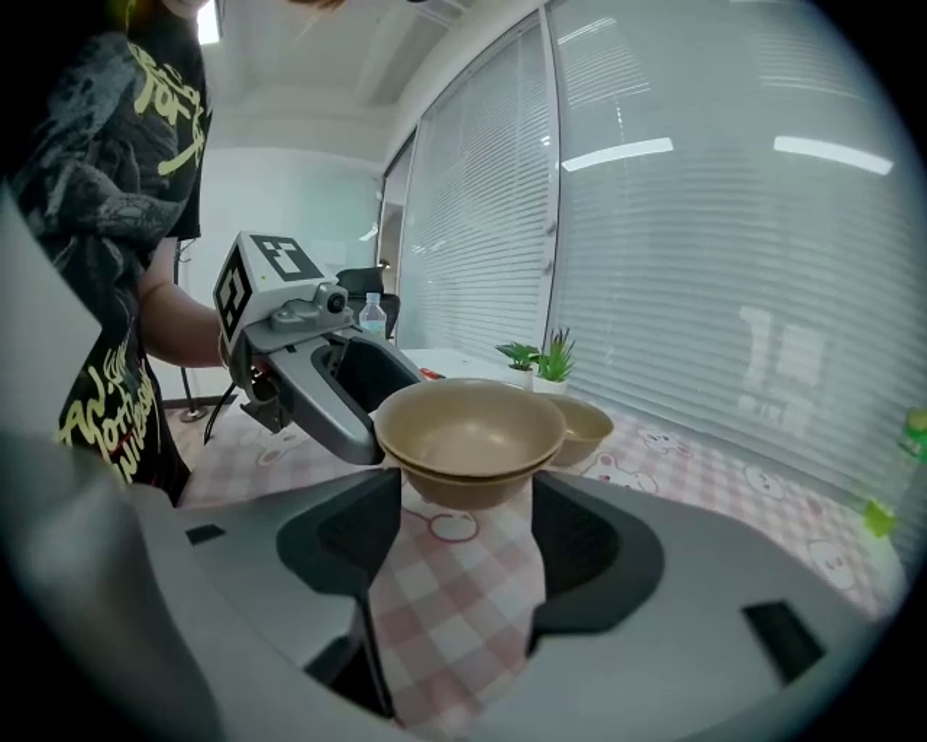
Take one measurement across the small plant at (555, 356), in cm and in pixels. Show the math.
Actual size ≈ 8.6 cm
Edges: (554, 380), (557, 331)
Size in the image = √((557 − 554)² + (380 − 331)²) = 49 px
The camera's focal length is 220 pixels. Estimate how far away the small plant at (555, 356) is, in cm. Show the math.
Distance = focal length × actual size ÷ size in the image = 220 × 8.6 ÷ 49 = 38.6 cm
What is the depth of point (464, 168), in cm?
71.7
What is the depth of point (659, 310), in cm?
31.7
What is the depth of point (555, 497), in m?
0.07
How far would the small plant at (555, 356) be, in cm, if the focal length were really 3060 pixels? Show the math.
Distance = focal length × actual size ÷ size in the image = 3060 × 8.6 ÷ 49 = 537.1 cm
